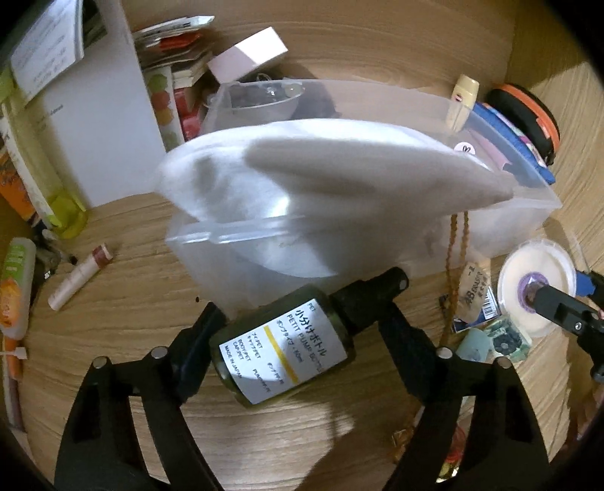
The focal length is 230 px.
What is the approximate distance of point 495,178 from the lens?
5.2cm

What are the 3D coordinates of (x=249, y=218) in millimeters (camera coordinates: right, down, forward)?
(-15, -8, 64)

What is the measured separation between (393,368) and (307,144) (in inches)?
4.68

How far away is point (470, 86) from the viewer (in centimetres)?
21.6

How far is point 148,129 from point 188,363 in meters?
0.171

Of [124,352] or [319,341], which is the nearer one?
[319,341]

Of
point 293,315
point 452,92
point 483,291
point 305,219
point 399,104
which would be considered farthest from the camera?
point 452,92

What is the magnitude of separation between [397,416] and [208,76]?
0.996 ft

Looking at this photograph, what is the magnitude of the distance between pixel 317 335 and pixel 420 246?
63 mm

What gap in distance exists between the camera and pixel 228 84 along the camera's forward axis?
0.149 m

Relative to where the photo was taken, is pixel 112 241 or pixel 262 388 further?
pixel 112 241

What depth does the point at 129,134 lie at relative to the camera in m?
0.134

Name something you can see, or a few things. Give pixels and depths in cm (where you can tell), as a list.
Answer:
- small pouch (491,336): 10.3 cm
- lip balm (79,280)
- white cloth pouch (321,169): 5.5 cm
- white box (94,132)
- dark green pump bottle (283,347): 8.0 cm
- brown beaded cord (452,240)

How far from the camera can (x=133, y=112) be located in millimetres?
121

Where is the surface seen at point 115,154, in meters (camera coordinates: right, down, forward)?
(-0.165, -0.080, 0.143)

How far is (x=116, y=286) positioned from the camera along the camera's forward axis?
0.128 meters

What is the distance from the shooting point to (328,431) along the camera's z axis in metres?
0.089

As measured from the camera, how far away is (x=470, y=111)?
0.174m
